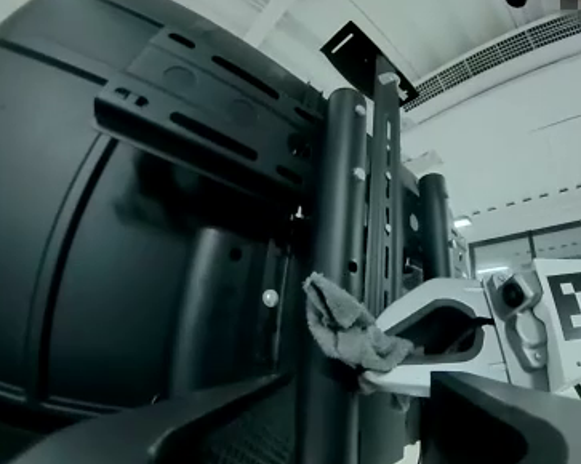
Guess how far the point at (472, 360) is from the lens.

11.4 centimetres

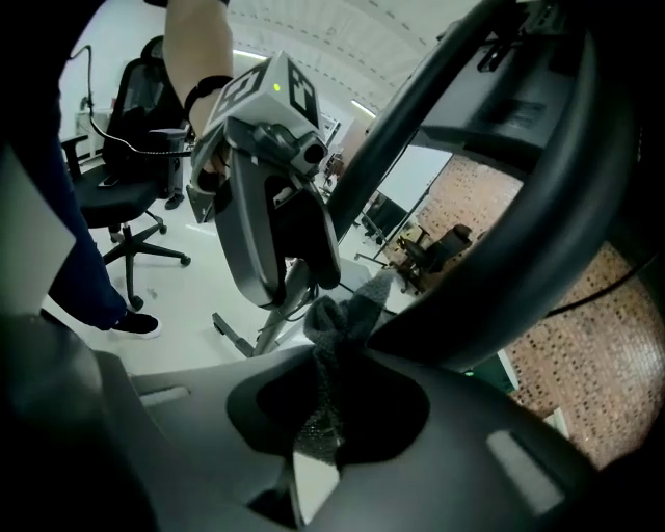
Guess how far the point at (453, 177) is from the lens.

221.3 centimetres

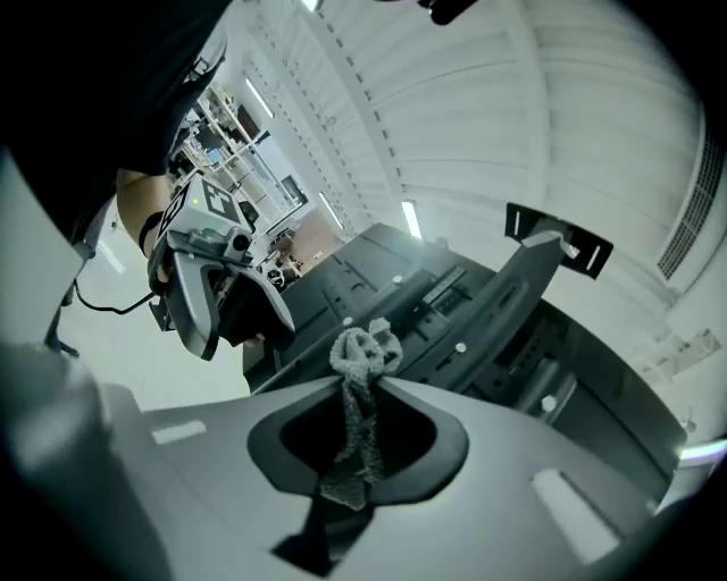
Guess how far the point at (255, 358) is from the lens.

43.6 centimetres

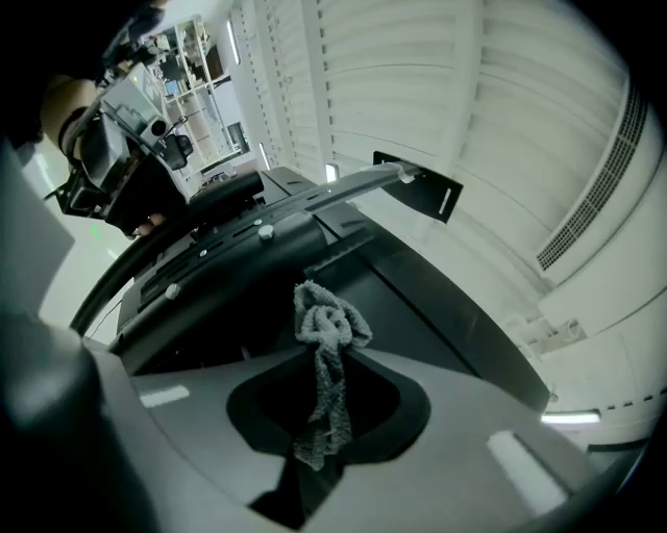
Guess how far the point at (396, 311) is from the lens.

21.6 centimetres

